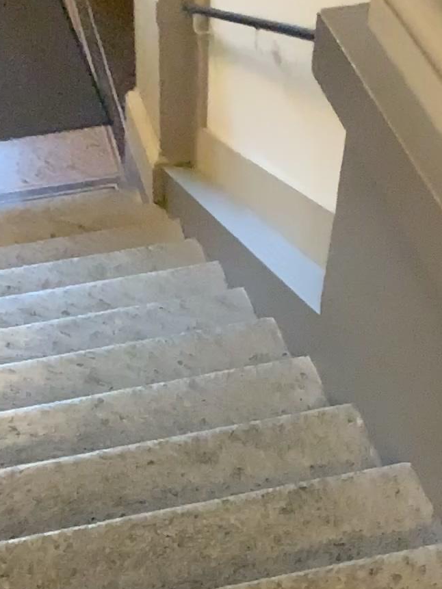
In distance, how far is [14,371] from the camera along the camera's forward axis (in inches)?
135

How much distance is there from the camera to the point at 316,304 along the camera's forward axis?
3188 millimetres

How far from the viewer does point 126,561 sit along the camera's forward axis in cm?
235

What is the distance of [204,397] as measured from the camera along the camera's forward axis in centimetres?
312

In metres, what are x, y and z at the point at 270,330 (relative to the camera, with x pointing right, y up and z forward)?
(0.16, -0.12, 3.59)

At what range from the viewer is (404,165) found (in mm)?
2201

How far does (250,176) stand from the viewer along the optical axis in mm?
4008

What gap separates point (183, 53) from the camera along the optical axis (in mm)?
4663

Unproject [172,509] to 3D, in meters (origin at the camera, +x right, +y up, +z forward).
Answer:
(-0.11, -0.51, 2.54)

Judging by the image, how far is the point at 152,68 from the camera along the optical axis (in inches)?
194

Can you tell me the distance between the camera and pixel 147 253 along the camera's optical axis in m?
4.62

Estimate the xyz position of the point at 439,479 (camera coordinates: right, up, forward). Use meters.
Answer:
(0.48, -0.41, 2.41)
